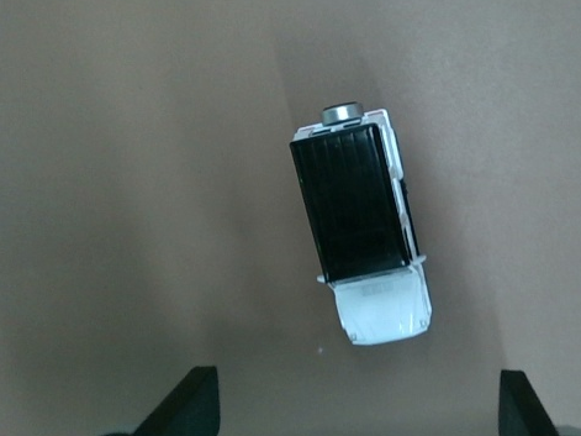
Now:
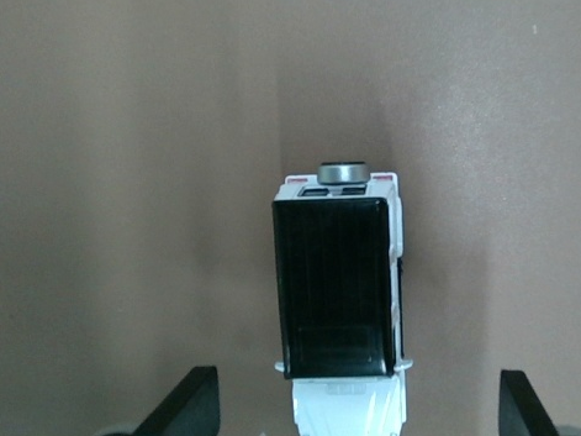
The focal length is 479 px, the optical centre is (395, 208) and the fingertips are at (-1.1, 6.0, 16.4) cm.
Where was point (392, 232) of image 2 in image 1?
[389, 154]
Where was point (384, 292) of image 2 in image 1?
[389, 199]
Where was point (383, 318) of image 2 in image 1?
[392, 218]
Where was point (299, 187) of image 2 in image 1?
[308, 131]
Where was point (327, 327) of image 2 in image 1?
[350, 236]
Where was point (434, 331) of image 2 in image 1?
[444, 238]
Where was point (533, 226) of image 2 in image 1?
[510, 135]
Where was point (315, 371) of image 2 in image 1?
[347, 272]
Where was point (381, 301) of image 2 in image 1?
[388, 206]
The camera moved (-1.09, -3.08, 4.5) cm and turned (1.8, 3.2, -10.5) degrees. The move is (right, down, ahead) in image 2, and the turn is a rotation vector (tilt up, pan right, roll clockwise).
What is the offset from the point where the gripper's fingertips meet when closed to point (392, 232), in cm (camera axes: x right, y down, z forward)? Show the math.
Same point in image 1: (389, 154)
Lens distortion: small
Corrected for the turn = (389, 154) rotated by (-1.8, -3.2, 10.5) degrees = (371, 166)
Parallax in y = 166 - 232 = -66 px
Pixels from centre = 166 - 208 = -42 px
Depth = (focal length * move down - pixels from centre * move ahead) / parallax = (479 * (-3.08) - (-42) * 4.5) / (-66) = (-1475.32 - (-189)) / (-66) = -1286.32 / (-66) = 19.5 cm
Right of the camera = (x - centre x) * depth / focal length = (392 - 395) * 19.5 / 479 = -0.1 cm
Down from the camera = (y - centre y) * depth / focal length = (232 - 208) * 19.5 / 479 = 1.0 cm
Offset = (right, down, depth) - fingertips = (-0.1, 1.0, 19.5) - (-1.1, 6.0, 16.4) = (1.0, -5.0, 3.1) cm
Would closing now pinch that exact spot? no
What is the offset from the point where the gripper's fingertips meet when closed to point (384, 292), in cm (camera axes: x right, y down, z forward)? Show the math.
Same point in image 1: (389, 199)
Lens distortion: small
Corrected for the turn = (389, 199) rotated by (-1.8, -3.2, 10.5) degrees = (363, 211)
Parallax in y = 211 - 292 = -81 px
Pixels from centre = 211 - 208 = 3 px
Depth = (focal length * move down - pixels from centre * move ahead) / parallax = (479 * (-3.08) - 3 * 4.5) / (-81) = (-1475.32 - 13.5) / (-81) = -1488.82 / (-81) = 18.4 cm
Right of the camera = (x - centre x) * depth / focal length = (384 - 395) * 18.4 / 479 = -0.4 cm
Down from the camera = (y - centre y) * depth / focal length = (292 - 208) * 18.4 / 479 = 3.2 cm
Offset = (right, down, depth) - fingertips = (-0.4, 3.2, 18.4) - (-1.1, 6.0, 16.4) = (0.7, -2.8, 2.0) cm
Would closing now pinch that exact spot? no
